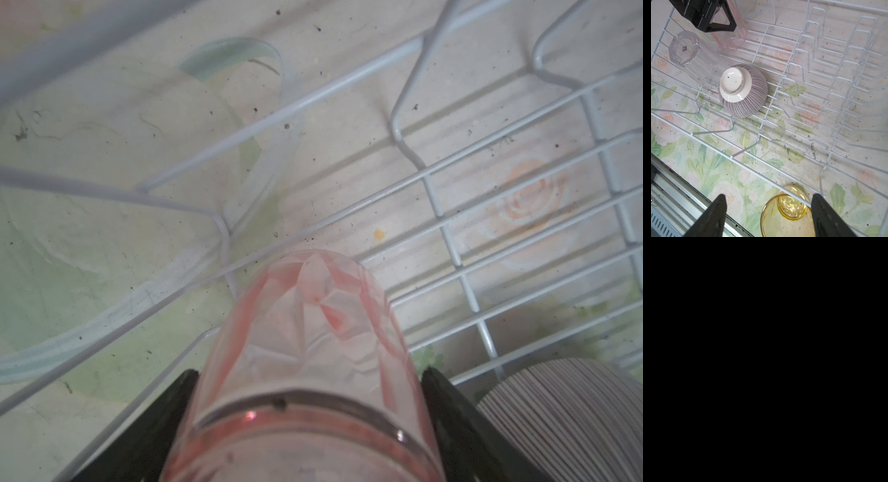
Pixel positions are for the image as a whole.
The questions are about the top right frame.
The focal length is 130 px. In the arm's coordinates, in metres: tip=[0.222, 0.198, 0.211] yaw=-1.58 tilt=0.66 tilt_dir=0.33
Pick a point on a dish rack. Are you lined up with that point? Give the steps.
Dish rack: at (839, 114)
Where the gripper would land if lowered vertically: (790, 164)
Error right in the picture ≈ 0.103 m
Error up in the picture ≈ 0.096 m
Picture right, in the arm's axes = (cos(yaw), sin(yaw)) = (cos(-1.58), sin(-1.58)) = (-0.009, -1.000)
Picture up, in the arm's axes = (-sin(yaw), cos(yaw)) = (1.000, -0.009)
Move = error right × picture right + error up × picture up = 0.103 × (-0.009, -1.000) + 0.096 × (1.000, -0.009) = (0.095, -0.104) m
Target = tip + move = (0.222, 0.198) + (0.095, -0.104) = (0.317, 0.094) m
Length of the move = √(0.095² + (-0.104)²) = 0.141 m
Lined up (within 0.02 m)? 0.141 ≥ 0.02, so no
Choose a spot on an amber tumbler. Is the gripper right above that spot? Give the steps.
Amber tumbler: at (788, 209)
Where the gripper would land if lowered vertically: (790, 164)
Error right in the picture ≈ -0.007 m
Error up in the picture ≈ -0.085 m
Picture right, in the arm's axes = (cos(yaw), sin(yaw)) = (cos(-1.58), sin(-1.58)) = (-0.009, -1.000)
Picture up, in the arm's axes = (-sin(yaw), cos(yaw)) = (1.000, -0.009)
Move = error right × picture right + error up × picture up = -0.007 × (-0.009, -1.000) + (-0.085) × (1.000, -0.009) = (-0.085, 0.008) m
Target = tip + move = (0.222, 0.198) + (-0.085, 0.008) = (0.137, 0.206) m
Length of the move = √((-0.085)² + 0.008²) = 0.085 m
Lined up (within 0.02 m)? 0.085 ≥ 0.02, so no
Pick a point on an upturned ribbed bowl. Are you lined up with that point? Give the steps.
Upturned ribbed bowl: at (743, 94)
Where the gripper would land if lowered vertically: (790, 164)
Error right in the picture ≈ -0.080 m
Error up in the picture ≈ 0.128 m
Picture right, in the arm's axes = (cos(yaw), sin(yaw)) = (cos(-1.58), sin(-1.58)) = (-0.009, -1.000)
Picture up, in the arm's axes = (-sin(yaw), cos(yaw)) = (1.000, -0.009)
Move = error right × picture right + error up × picture up = -0.080 × (-0.009, -1.000) + 0.128 × (1.000, -0.009) = (0.129, 0.079) m
Target = tip + move = (0.222, 0.198) + (0.129, 0.079) = (0.351, 0.277) m
Length of the move = √(0.129² + 0.079²) = 0.151 m
Lined up (within 0.02 m)? 0.151 ≥ 0.02, so no
